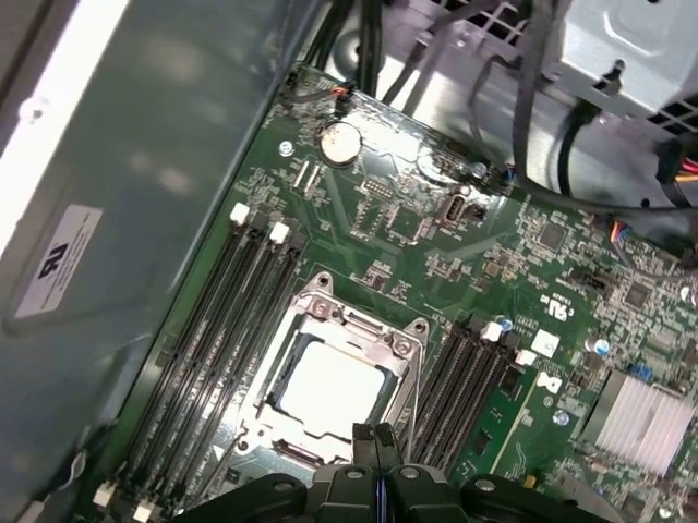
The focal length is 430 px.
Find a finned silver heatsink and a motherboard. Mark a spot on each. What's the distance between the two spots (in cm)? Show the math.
Finned silver heatsink: at (638, 422), depth ≈ 22.4 cm
Motherboard: at (376, 280), depth ≈ 22.3 cm
Difference in the image plane ≈ 15.6 cm
Depth difference = 22.4 - 22.3 = 0.1 cm
Distance = √(difference in the image plane² + depth difference²) = √(15.6² + 0.1²) = 15.6 cm
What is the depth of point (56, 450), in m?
0.17
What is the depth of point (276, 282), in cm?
21.7
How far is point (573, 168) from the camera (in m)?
0.24
